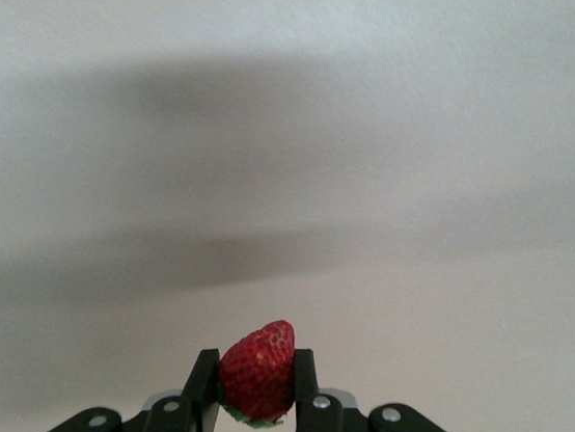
Is the surface at column 27, row 151 more distant from the camera than 0.1 m?
A) No B) Yes
Answer:
B
what depth is the strawberry at column 256, row 379 at
A) 0.138 m B) 0.242 m
Answer:
A
How far does the camera sit from the surface at column 139, row 106?
A) 0.232 m B) 0.118 m C) 0.455 m D) 0.060 m
Answer:
A
If I'm looking through this camera, how far away is the surface at column 318, row 289?
A) 0.283 m B) 0.459 m
Answer:
A
